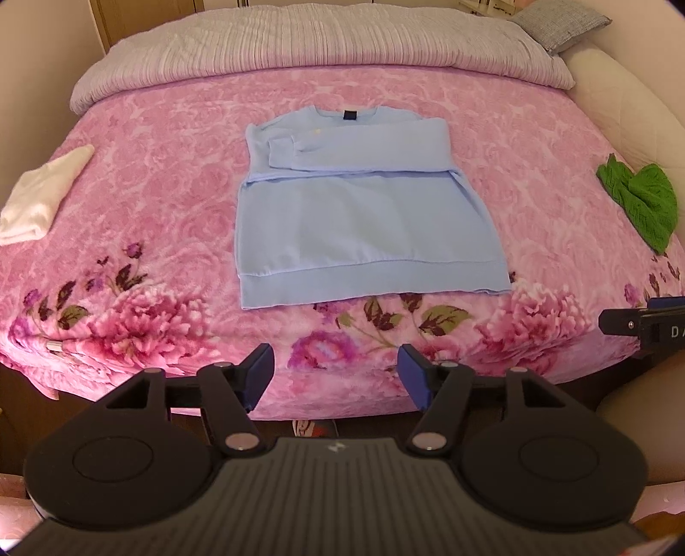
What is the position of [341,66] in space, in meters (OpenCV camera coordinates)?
(0.009, -0.690, 0.848)

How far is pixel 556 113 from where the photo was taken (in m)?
0.789

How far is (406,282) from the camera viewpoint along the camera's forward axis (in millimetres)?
469

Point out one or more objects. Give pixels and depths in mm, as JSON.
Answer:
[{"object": "pink floral fleece blanket", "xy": [171, 180], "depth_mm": 590}, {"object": "light blue cotton sweatshirt", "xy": [364, 205], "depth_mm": 540}]

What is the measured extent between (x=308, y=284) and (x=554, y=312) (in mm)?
407

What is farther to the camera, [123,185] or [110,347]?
[123,185]

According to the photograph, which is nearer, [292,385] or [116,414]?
[116,414]

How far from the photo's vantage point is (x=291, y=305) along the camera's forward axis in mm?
454

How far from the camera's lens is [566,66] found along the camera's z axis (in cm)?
79.9

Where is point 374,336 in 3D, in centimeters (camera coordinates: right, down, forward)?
(4.8, 6.8, 43.4)

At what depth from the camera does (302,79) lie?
800 millimetres

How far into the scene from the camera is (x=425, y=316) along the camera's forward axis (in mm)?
449

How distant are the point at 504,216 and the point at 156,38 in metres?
1.315

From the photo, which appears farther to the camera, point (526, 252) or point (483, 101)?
point (483, 101)

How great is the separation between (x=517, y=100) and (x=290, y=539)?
3.806ft

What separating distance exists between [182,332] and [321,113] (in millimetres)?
588

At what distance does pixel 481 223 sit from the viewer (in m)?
0.522

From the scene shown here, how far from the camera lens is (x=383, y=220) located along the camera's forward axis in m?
0.521
